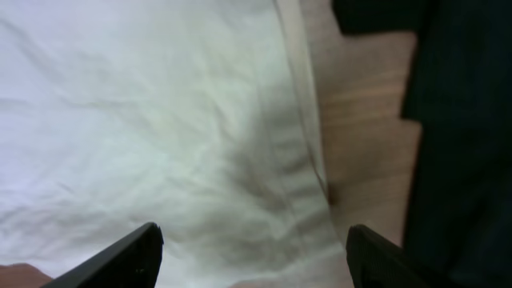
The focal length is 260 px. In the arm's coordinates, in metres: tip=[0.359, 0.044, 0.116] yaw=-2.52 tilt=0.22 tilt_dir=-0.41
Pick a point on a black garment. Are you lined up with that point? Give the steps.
Black garment: at (458, 238)
Where the gripper would land: (271, 149)
Error right in the image ≈ 0.149 m
Error up in the image ≈ -0.065 m
Image right, in the arm's axes = (cos(yaw), sin(yaw)) = (cos(-2.52), sin(-2.52)) = (-0.813, -0.582)
Image up, in the arm's axes = (-sin(yaw), cos(yaw)) = (0.582, -0.813)
Move = error right · image right + error up · image up = 0.149 · (-0.813, -0.582) + (-0.065) · (0.582, -0.813) = (-0.159, -0.034) m
New position = tip + move = (0.359, 0.044) + (-0.159, -0.034) = (0.200, 0.010) m
Length of the move = √((-0.159)² + (-0.034)²) = 0.163 m
Lined up (within 0.02 m)? 0.163 ≥ 0.02, so no
